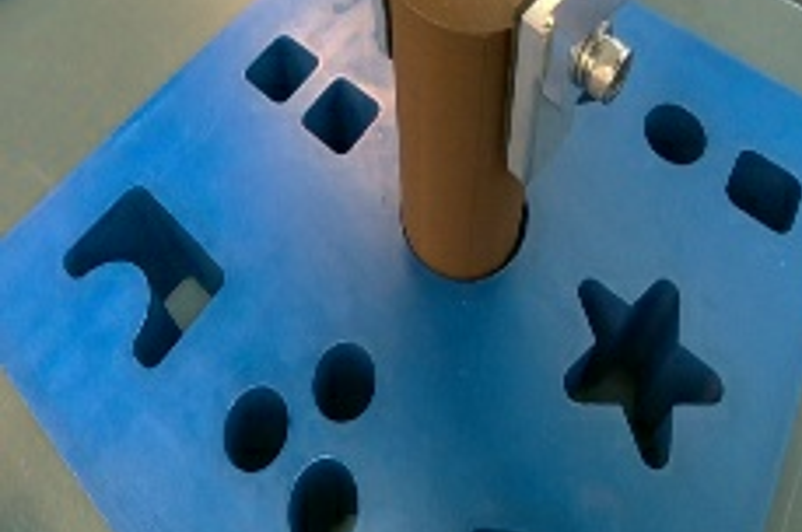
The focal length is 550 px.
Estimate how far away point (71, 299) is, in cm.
17.3
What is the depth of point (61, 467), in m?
0.198
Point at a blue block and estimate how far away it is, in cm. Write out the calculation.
Pixel: (225, 323)
Opposite edges: (31, 216), (788, 422)
Span in the image = √((788 − 31)² + (422 − 216)²) = 785 px
Physical span ≈ 24.6 cm
Distance = focal length × physical span / span in the image = 550 × 24.6 / 785 = 17.2 cm
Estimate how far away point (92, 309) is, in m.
0.171
